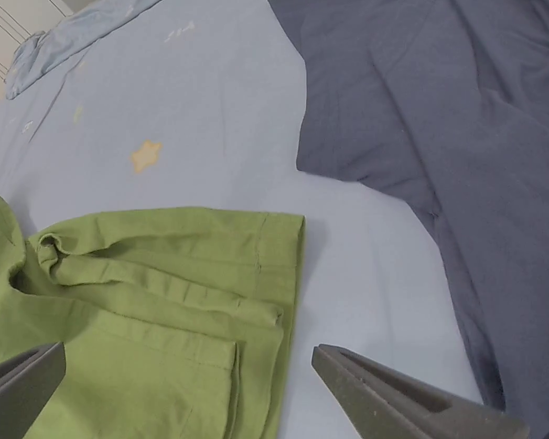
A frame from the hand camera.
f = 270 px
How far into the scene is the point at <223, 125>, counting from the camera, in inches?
8.4
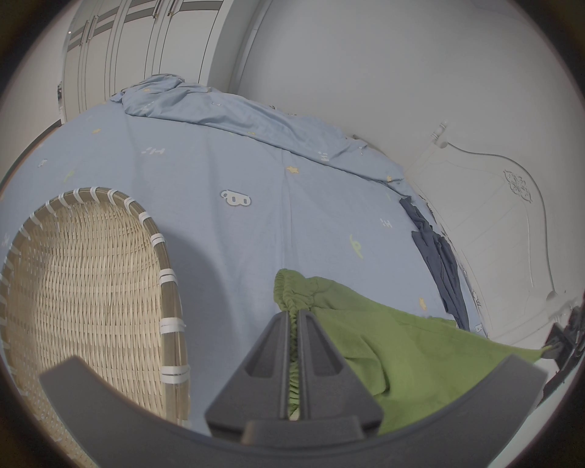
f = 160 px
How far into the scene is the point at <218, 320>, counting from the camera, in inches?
5.5
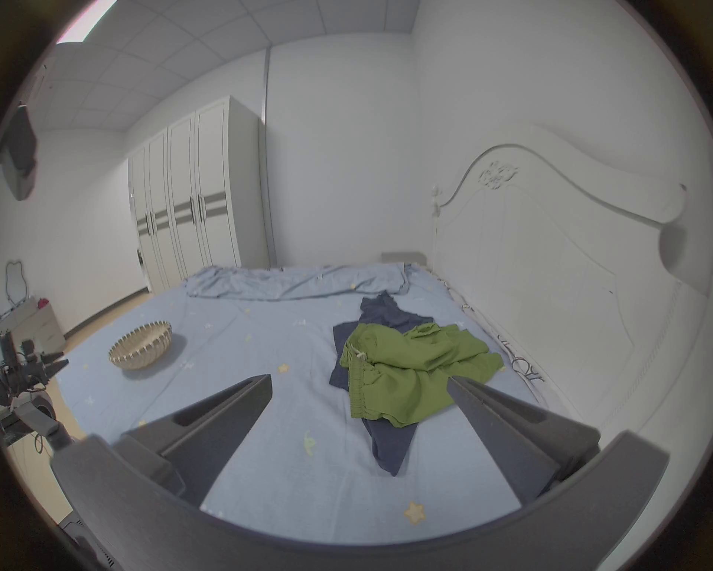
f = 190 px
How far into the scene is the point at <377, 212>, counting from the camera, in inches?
68.7
